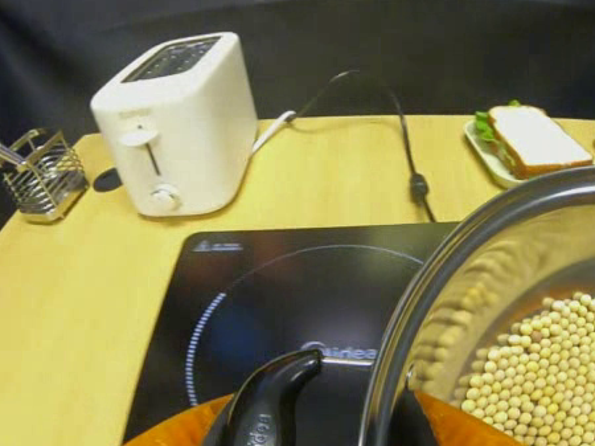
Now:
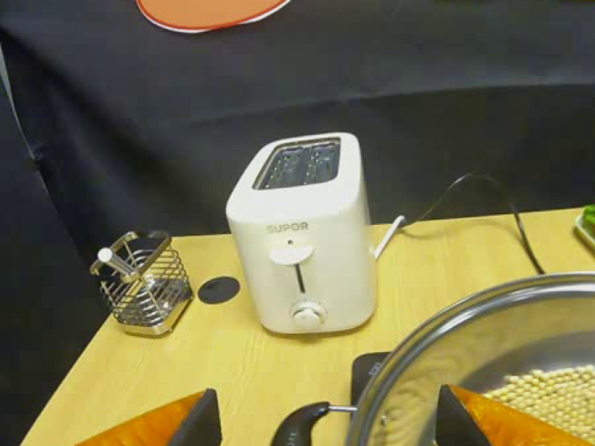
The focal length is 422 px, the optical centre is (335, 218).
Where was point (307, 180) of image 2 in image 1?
[173, 72]
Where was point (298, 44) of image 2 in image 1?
out of view
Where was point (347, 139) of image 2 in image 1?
[227, 37]
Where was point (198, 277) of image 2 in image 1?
[94, 168]
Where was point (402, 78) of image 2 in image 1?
out of view
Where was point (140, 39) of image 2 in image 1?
out of view
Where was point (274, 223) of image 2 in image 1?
[125, 109]
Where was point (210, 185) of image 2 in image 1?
hidden
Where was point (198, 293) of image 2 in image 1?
[93, 182]
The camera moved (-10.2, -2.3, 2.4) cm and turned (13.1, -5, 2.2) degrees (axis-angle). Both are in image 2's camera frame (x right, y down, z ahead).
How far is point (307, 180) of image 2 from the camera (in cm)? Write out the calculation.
In image 1: (173, 72)
Lens distortion: too large to triangulate
Depth: about 36.5 cm
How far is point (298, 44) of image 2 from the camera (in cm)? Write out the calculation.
In image 1: out of view, so can't triangulate
Depth: about 52.1 cm
